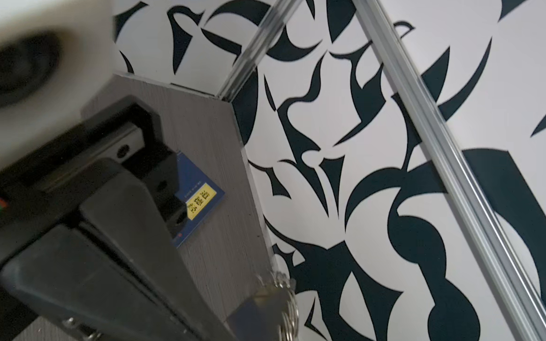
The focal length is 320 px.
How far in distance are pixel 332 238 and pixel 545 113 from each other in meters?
0.362

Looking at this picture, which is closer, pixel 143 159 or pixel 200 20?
pixel 143 159

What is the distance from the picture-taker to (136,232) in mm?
100

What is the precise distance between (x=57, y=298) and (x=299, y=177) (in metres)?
0.618

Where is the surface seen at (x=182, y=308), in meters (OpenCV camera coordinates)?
(-0.029, 0.042, 0.097)

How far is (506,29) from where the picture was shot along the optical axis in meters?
0.425

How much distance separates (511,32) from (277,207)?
1.628 feet

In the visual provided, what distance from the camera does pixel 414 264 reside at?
1.582 ft

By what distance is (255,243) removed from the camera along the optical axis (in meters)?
0.681

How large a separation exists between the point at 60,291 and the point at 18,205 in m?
0.029

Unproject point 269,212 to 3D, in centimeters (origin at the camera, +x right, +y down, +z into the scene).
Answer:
(-1.1, 10.1, 75.7)

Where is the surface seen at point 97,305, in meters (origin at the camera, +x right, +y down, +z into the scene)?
(-0.051, 0.037, 0.087)

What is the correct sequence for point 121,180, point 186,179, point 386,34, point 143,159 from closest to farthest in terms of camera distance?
1. point 121,180
2. point 143,159
3. point 386,34
4. point 186,179

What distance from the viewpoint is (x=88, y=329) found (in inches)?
4.48

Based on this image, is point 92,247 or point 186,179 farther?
point 186,179

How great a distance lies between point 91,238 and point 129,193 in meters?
0.017

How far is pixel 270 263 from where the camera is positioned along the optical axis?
67.8cm

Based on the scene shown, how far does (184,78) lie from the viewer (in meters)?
0.848

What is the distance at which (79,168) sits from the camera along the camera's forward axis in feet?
0.363

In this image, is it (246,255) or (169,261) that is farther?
(246,255)

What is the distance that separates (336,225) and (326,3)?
1.359ft

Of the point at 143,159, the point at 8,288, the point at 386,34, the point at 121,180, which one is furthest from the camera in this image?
the point at 386,34

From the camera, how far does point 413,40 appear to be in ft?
1.718
